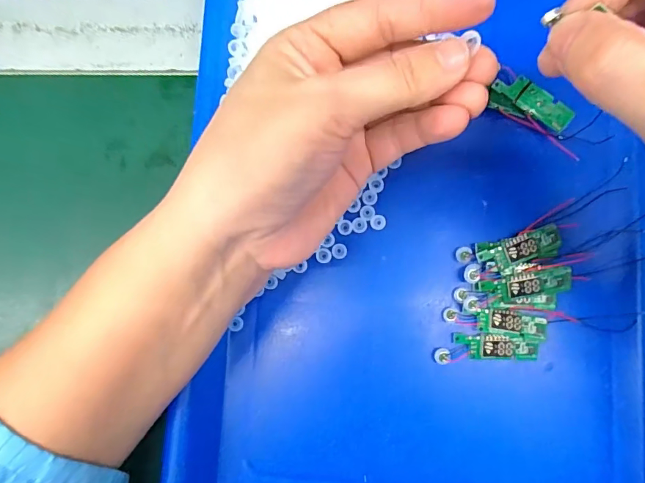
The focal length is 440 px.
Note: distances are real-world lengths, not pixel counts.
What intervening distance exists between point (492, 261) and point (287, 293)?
0.106 meters

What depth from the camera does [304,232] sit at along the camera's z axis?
0.550 feet

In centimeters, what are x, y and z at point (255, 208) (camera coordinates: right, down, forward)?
(-2.2, -1.1, 14.4)

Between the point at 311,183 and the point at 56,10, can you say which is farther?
the point at 56,10

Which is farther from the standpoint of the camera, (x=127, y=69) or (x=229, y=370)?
(x=127, y=69)

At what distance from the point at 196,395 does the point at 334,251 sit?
0.097 m

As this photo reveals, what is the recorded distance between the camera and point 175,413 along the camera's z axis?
7.93 inches

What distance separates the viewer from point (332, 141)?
0.141 m

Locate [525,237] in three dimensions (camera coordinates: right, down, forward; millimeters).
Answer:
(102, -2, 215)

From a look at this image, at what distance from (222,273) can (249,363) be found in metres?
0.087

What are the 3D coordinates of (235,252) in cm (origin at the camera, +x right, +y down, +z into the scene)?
(-3.1, 0.4, 15.6)

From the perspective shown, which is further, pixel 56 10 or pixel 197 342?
pixel 56 10

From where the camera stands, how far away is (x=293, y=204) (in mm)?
148

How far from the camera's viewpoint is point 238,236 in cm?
15.0

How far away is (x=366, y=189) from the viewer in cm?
22.9

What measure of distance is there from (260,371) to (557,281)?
15.8 centimetres

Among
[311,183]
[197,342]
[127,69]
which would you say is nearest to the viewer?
[311,183]

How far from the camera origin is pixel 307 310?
9.15 inches

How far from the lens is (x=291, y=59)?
156 mm

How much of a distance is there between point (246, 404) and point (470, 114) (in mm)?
175

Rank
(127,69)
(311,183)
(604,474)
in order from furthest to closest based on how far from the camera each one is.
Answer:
(127,69)
(604,474)
(311,183)

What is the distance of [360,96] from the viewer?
0.460ft

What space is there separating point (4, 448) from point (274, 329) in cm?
11.7
